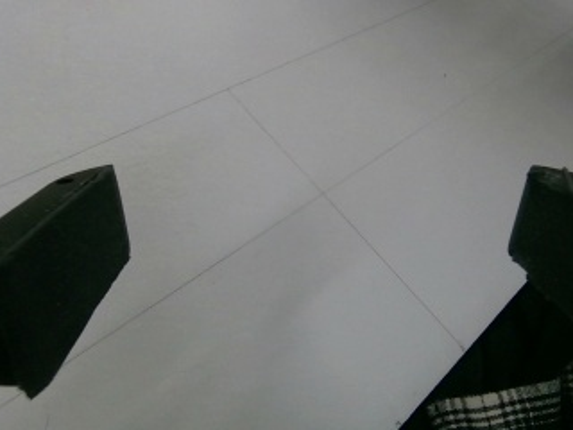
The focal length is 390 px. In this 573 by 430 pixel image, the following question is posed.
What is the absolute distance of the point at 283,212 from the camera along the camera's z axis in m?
0.207

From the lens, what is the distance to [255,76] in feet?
0.833

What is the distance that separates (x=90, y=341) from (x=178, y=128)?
4.77 inches

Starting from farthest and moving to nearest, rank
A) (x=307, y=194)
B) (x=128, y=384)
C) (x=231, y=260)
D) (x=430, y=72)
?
(x=430, y=72)
(x=307, y=194)
(x=231, y=260)
(x=128, y=384)

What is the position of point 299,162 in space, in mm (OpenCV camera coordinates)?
(8, -31, 225)

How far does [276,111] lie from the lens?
0.241m

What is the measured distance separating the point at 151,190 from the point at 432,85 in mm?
206

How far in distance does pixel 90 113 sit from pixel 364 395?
8.02 inches

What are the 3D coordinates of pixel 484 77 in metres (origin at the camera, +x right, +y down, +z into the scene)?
(0.150, -0.104, 0.289)

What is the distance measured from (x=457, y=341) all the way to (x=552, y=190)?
133 millimetres

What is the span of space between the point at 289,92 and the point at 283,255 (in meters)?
0.114

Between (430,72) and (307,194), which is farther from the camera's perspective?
(430,72)

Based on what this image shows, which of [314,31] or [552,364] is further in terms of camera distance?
[314,31]

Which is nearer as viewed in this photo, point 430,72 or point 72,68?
point 72,68

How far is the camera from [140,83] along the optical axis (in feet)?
0.771

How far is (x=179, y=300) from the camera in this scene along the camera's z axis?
0.176m

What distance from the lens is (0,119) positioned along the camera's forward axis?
20.6cm

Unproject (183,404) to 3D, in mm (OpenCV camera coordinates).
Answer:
(-41, 76, 156)

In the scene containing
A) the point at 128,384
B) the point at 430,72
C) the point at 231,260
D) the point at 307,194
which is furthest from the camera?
the point at 430,72

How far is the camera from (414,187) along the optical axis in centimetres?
22.9

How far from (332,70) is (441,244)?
13.9 cm

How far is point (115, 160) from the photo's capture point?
0.206 metres

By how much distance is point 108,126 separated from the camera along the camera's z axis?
0.707 ft
